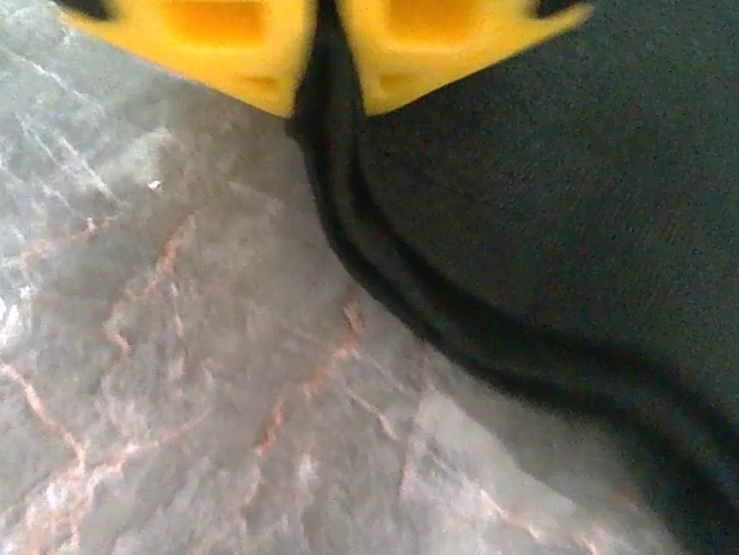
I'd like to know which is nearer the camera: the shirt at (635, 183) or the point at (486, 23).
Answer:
the point at (486, 23)
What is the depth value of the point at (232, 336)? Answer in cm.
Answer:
around 7.7 cm
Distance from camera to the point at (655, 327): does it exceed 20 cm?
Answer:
no
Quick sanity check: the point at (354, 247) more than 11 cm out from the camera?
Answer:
no
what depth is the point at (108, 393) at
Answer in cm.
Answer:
around 7.1 cm
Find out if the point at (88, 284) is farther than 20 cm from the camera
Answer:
no
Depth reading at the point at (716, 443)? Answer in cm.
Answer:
around 8.1 cm
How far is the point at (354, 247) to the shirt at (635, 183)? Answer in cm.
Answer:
around 4.6 cm
